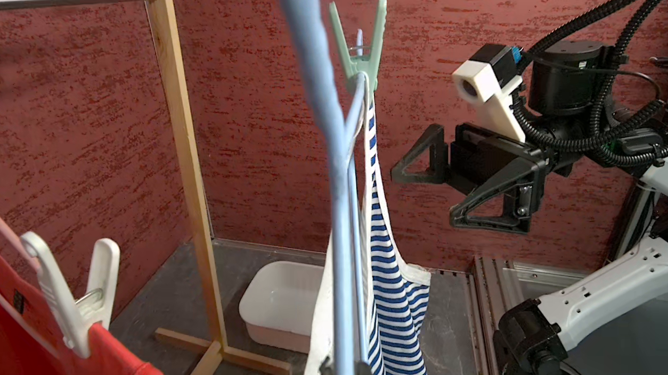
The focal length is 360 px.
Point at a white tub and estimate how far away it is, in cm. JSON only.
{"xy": [279, 299], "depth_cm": 76.2}
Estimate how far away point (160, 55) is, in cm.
42.2
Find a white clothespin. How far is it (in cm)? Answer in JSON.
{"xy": [76, 315], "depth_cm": 16.6}
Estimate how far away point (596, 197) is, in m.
0.769
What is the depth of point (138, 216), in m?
0.773
